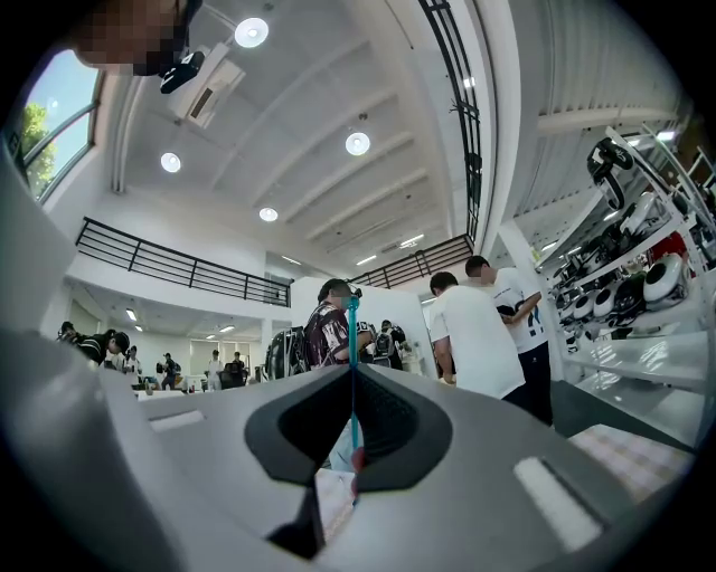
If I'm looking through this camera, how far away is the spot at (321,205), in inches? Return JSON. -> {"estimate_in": 216.9}
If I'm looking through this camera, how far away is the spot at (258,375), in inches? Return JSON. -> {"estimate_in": 128.8}
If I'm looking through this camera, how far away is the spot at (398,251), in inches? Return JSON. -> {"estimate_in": 315.7}
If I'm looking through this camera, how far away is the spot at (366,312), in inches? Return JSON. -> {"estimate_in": 139.9}
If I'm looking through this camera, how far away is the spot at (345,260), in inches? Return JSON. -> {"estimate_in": 331.6}
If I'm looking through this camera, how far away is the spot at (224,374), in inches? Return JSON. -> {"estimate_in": 92.5}
